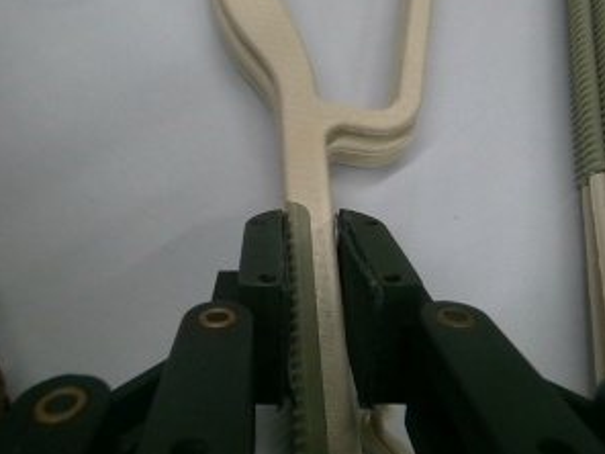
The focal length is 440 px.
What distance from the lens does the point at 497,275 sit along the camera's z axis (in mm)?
113

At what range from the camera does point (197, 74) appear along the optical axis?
0.132 m

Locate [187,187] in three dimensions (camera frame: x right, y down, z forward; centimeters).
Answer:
(-3.2, -1.1, 12.0)

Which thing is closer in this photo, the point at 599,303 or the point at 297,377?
the point at 297,377

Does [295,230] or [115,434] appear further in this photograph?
[295,230]

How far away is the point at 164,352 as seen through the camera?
0.105 m

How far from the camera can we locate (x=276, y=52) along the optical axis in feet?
0.348

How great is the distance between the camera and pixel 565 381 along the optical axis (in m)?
0.106

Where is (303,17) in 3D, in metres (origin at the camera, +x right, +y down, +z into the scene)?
(0.000, -0.066, 0.139)

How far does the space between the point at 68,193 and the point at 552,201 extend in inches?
5.13

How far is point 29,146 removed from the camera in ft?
0.403

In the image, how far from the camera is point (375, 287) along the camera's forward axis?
7.4cm

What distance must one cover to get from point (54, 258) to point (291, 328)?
7.1cm

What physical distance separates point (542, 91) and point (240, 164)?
0.089 metres

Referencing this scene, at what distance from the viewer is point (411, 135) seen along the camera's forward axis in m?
0.124

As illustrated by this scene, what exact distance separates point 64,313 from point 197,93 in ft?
0.236

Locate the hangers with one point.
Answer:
(303, 111)
